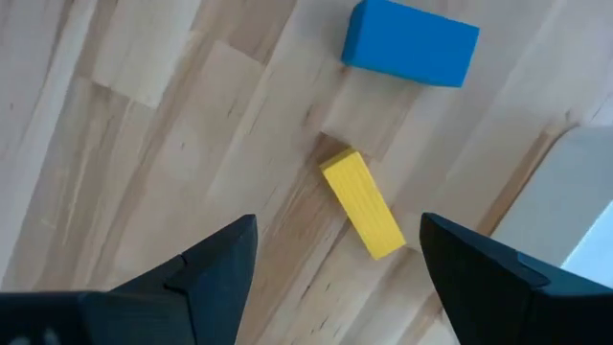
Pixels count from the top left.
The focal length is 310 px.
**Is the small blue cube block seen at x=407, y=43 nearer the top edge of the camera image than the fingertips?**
yes

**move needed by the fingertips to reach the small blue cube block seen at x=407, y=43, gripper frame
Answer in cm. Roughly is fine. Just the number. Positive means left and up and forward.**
-3, 6, 7

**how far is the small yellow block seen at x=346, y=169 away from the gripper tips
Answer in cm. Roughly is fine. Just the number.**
7

